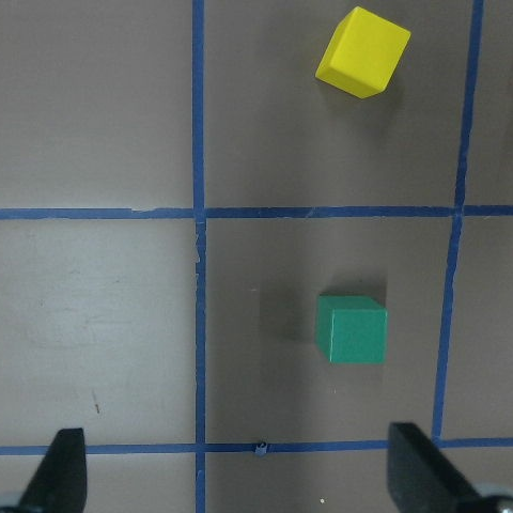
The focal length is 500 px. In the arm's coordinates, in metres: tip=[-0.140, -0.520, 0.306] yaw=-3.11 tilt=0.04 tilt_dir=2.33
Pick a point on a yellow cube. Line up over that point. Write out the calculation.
Yellow cube: at (366, 47)
Going straight down, the gripper lands at: (202, 273)
Gap right in the image ≈ 0.129 m
Gap up in the image ≈ 0.185 m
Image right, in the arm's axes = (cos(yaw), sin(yaw)) = (cos(-3.11), sin(-3.11)) = (-1.000, -0.032)
Image up, in the arm's axes = (-sin(yaw), cos(yaw)) = (0.032, -1.000)
Move = gap right × image right + gap up × image up = 0.129 × (-1.000, -0.032) + 0.185 × (0.032, -1.000) = (-0.123, -0.189) m
Target = tip + move = (-0.140, -0.520) + (-0.123, -0.189) = (-0.263, -0.709) m
Length of the move = √((-0.123)² + (-0.189)²) = 0.225 m
Already lined up (within 0.02 m)? 0.225 ≥ 0.02, so no
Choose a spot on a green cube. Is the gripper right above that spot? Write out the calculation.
Green cube: at (352, 321)
Going straight down, the gripper lands at: (202, 273)
Gap right in the image ≈ 0.127 m
Gap up in the image ≈ -0.037 m
Image right, in the arm's axes = (cos(yaw), sin(yaw)) = (cos(-3.11), sin(-3.11)) = (-1.000, -0.032)
Image up, in the arm's axes = (-sin(yaw), cos(yaw)) = (0.032, -1.000)
Move = gap right × image right + gap up × image up = 0.127 × (-1.000, -0.032) + (-0.037) × (0.032, -1.000) = (-0.128, 0.033) m
Target = tip + move = (-0.140, -0.520) + (-0.128, 0.033) = (-0.268, -0.487) m
Length of the move = √((-0.128)² + 0.033²) = 0.132 m
Lined up (within 0.02 m)? 0.132 ≥ 0.02, so no
